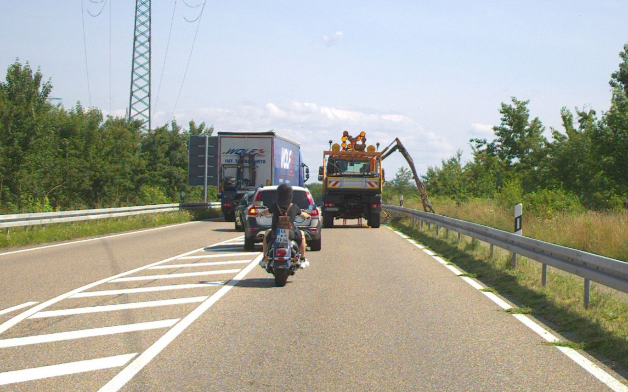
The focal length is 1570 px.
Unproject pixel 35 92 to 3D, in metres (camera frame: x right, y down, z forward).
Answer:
(-13.08, -4.84, 74.33)

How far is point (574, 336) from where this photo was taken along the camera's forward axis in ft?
52.4

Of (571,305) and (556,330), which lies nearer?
(556,330)

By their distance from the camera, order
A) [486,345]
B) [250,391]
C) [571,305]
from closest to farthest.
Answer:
1. [250,391]
2. [486,345]
3. [571,305]

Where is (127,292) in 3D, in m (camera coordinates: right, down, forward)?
(-2.60, 1.33, 21.89)

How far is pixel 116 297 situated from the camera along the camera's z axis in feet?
68.8

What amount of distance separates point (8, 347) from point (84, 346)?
69 centimetres

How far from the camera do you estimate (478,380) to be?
40.2 ft

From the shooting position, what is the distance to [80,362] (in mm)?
13548

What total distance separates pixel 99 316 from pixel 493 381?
22.4ft

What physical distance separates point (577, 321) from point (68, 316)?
227 inches

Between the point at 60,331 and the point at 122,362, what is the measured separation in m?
2.83

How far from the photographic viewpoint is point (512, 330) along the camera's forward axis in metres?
16.7

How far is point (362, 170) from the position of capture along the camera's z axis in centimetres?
6060

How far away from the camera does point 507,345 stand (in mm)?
15040

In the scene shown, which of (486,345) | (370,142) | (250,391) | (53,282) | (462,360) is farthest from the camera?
(370,142)

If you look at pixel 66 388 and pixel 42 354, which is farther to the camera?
pixel 42 354

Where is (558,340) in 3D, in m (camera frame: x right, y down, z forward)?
(2.42, 1.43, 15.52)

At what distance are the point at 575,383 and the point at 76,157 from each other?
64036mm

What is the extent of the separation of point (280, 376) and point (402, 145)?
5441 centimetres

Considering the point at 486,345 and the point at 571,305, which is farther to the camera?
the point at 571,305

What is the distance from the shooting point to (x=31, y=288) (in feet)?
74.0

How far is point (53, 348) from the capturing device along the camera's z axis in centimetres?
1453
